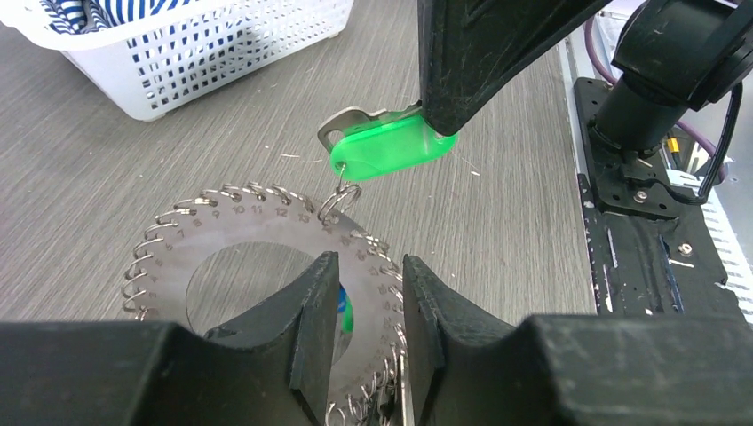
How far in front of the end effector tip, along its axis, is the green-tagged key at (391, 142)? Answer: ~2.5 centimeters
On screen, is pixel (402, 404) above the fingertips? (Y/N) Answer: N
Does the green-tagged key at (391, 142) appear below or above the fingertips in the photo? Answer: above
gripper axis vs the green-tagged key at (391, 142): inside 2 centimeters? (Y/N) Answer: N
